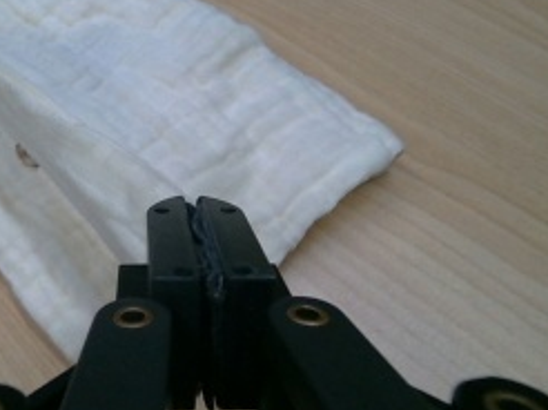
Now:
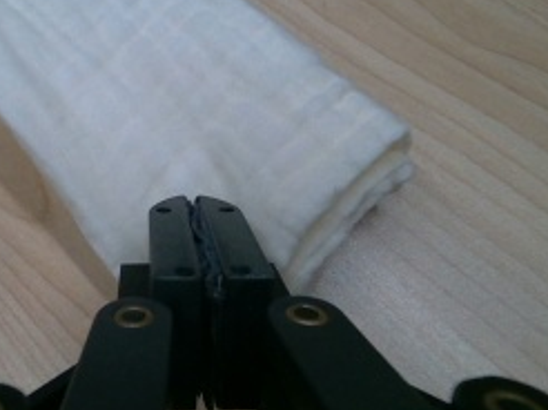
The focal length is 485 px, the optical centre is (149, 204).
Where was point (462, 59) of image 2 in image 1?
[413, 172]
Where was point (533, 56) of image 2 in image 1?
[467, 171]
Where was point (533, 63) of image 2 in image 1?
[467, 176]
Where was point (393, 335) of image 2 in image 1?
hidden
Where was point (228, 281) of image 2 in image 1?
on the gripper
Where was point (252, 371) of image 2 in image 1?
on the gripper
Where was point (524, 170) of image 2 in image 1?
[467, 259]
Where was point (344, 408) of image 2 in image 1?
on the gripper
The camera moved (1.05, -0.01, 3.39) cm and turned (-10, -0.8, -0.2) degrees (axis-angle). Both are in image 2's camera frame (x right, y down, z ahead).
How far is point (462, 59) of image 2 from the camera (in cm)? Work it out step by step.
In image 1: (413, 172)
Lens distortion: small
Corrected for the turn = (413, 172) rotated by (10, 0.8, 0.2) degrees = (430, 85)
Shift in x = 430 - 462 = -32 px
Pixels from centre = 430 - 149 = 281 px
Depth = (focal length * move right - pixels from centre * move ahead) / shift = (485 * 1.05 - 281 * 3.39) / (-32) = (509.25 - 952.59) / (-32) = -443.34 / (-32) = 13.9 cm
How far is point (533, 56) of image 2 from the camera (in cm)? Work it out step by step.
In image 1: (467, 171)
Lens distortion: small
Corrected for the turn = (467, 171) rotated by (10, 0.8, 0.2) degrees = (486, 84)
Shift in x = 486 - 533 = -47 px
Pixels from centre = 486 - 149 = 337 px
Depth = (focal length * move right - pixels from centre * move ahead) / shift = (485 * 1.05 - 337 * 3.39) / (-47) = (509.25 - 1142.43) / (-47) = -633.18 / (-47) = 13.5 cm
